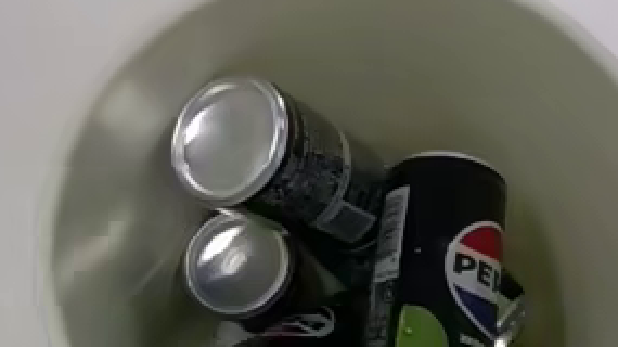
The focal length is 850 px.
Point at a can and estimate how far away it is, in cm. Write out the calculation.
Location: (428, 343)
Opposite edges: (372, 284), (497, 298)
Size in the image = √((497 − 372)² + (298 − 284)²) = 126 px
True size ≈ 4.9 cm
Distance = focal length × true size / size in the image = 850 × 4.9 / 126 = 33.1 cm
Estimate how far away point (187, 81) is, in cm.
32.1
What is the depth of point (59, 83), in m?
0.547
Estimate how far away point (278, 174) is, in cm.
31.3
